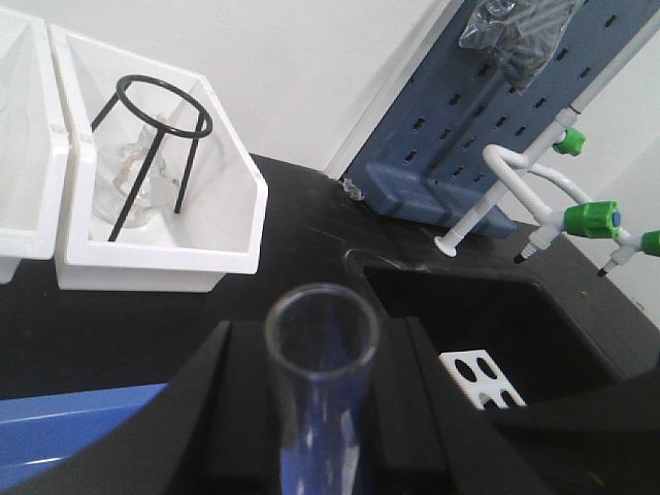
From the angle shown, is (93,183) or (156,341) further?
(156,341)

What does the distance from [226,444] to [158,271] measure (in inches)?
13.93

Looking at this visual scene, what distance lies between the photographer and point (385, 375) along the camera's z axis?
3.48 inches

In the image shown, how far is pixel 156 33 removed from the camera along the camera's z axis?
55.6 cm

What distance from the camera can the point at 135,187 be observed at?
1.320 ft

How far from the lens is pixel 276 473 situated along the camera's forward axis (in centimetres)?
7.7

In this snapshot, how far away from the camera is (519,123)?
2.969 ft

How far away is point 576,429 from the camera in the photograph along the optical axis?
135 millimetres

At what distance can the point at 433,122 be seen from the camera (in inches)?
31.84

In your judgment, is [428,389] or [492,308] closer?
[428,389]

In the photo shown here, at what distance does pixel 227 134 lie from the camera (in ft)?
1.572

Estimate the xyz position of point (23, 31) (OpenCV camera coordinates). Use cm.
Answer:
(-25.2, -16.6, 43.5)

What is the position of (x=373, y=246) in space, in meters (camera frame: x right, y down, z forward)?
(0.078, 0.029, 0.723)

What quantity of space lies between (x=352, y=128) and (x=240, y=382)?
716mm

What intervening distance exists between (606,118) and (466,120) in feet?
1.452

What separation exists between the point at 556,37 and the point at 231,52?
44.1cm

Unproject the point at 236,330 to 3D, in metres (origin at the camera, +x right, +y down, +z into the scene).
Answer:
(-0.017, 0.021, 0.104)

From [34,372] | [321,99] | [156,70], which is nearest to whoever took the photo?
[34,372]

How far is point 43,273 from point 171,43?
304mm

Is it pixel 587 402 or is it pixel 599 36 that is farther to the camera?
pixel 599 36

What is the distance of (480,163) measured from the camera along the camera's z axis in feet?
3.093

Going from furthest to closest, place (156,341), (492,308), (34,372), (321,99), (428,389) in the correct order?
(492,308), (321,99), (156,341), (34,372), (428,389)

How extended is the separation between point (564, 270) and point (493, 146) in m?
0.572
